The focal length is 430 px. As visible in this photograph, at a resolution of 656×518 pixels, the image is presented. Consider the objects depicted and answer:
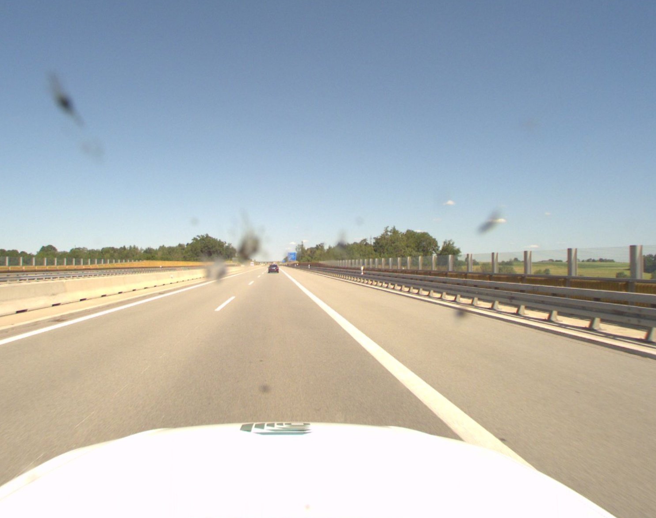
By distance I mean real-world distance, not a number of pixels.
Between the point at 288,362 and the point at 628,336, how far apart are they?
6.46m

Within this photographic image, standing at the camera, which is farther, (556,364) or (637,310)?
(637,310)

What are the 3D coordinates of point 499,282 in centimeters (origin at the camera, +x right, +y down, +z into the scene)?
(488, 69, 1337)

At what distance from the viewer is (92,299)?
627 inches

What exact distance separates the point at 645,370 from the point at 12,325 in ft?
40.0

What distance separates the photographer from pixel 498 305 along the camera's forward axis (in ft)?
45.3

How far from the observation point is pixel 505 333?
953 cm

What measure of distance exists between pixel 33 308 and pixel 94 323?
3222mm

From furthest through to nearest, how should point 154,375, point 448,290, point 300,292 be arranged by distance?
point 300,292, point 448,290, point 154,375

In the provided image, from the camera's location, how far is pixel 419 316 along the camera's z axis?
12.2 metres

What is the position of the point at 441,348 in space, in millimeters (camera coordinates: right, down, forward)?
(1909, 1540, 7863)

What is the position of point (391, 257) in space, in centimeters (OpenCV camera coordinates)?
(409, -7, 3021)

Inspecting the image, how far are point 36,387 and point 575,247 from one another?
1260 cm

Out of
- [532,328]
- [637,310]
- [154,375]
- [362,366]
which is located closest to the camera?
[154,375]

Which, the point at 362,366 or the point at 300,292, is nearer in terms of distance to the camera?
the point at 362,366

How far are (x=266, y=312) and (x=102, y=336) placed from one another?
546cm

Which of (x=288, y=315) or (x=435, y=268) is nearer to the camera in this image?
(x=288, y=315)

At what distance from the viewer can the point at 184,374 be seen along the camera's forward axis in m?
5.66

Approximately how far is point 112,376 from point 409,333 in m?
6.00

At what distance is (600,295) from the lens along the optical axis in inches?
376

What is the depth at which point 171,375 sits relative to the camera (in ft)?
18.4

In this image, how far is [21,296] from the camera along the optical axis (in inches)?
454

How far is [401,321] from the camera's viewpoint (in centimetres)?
1111
